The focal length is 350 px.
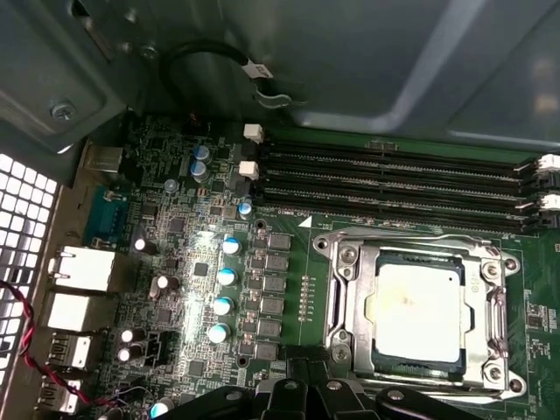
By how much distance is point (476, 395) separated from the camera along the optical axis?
15.5 cm

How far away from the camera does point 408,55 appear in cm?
13.6

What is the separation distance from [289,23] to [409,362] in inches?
5.99

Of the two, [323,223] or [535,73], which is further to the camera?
[323,223]

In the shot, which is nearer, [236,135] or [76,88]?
[76,88]

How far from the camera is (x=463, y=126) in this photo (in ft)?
0.570

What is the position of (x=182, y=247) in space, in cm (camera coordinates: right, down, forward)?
(-5.0, 1.6, 17.6)

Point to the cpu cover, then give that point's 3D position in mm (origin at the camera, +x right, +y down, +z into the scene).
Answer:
(350, 302), at (33, 41, 163)

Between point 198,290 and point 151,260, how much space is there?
0.094 ft

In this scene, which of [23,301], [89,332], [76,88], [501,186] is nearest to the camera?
[23,301]

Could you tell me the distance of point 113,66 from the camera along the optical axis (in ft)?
0.416

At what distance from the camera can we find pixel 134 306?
0.169 m

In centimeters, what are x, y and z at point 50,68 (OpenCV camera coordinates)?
(-7.1, -4.5, 10.6)

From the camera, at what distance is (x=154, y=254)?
0.175 m

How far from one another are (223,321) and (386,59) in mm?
137

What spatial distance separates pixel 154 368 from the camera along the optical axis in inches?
6.38

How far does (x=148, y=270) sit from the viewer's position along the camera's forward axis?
0.173 m

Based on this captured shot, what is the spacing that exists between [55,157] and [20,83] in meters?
0.044
